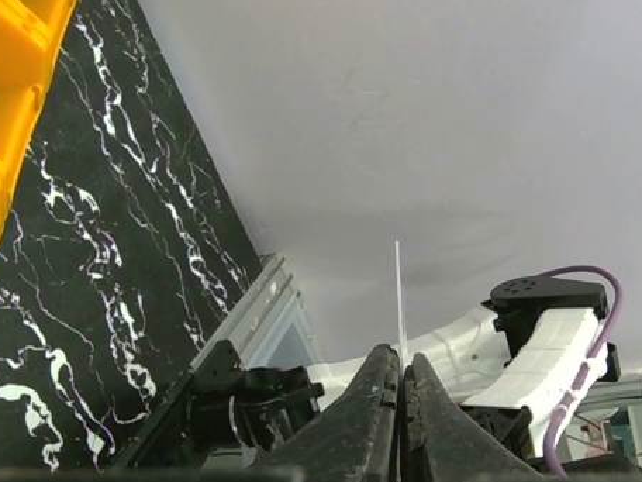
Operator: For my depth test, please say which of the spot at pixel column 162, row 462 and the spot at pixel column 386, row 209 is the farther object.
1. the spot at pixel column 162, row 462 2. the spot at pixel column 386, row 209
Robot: 2.
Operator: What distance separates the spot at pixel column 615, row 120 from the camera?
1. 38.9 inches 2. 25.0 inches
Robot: 2.
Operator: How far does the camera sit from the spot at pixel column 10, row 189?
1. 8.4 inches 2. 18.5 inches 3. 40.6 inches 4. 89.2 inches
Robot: 2.
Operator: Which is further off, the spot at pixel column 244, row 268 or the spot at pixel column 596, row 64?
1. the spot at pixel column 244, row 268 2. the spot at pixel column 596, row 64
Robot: 1.
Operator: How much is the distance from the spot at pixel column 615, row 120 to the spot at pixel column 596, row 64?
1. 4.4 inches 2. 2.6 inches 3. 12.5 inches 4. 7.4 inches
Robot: 2.
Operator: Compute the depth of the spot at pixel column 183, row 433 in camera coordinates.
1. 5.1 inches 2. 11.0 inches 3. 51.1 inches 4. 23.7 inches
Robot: 4.
